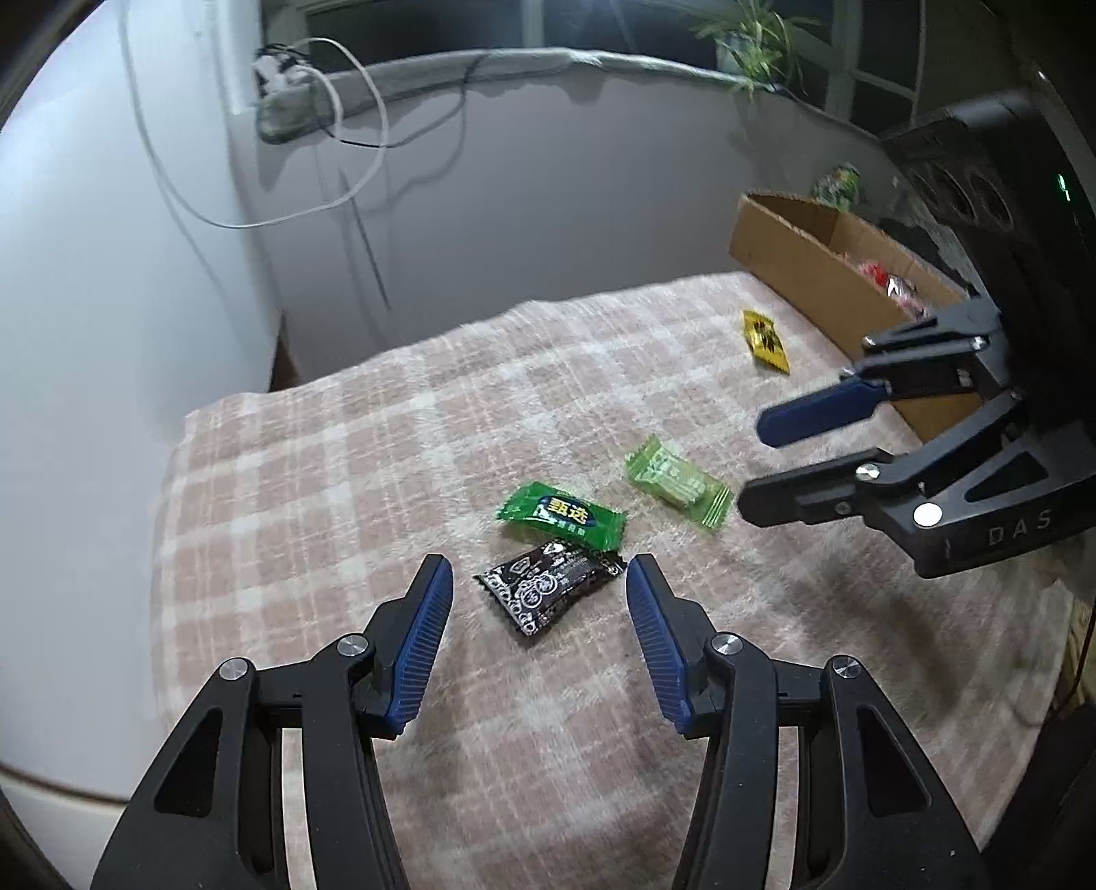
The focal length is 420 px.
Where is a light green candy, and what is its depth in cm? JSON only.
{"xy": [679, 483], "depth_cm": 16.8}
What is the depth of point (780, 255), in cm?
25.3
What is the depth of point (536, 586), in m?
0.136
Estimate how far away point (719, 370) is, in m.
0.218
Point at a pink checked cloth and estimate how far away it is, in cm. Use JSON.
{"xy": [357, 480], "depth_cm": 17.2}
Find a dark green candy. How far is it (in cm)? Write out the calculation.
Pixel: (562, 517)
Edges: (509, 497), (623, 534)
Size in pixels = sqrt((623 - 509)^2 + (534 - 497)^2) = 120 px
Actual size: about 4.6 cm
Depth = focal length * actual size / size in pixels = 420 * 4.6 / 120 = 16.1 cm
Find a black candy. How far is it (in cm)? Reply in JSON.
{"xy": [549, 593], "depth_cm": 13.4}
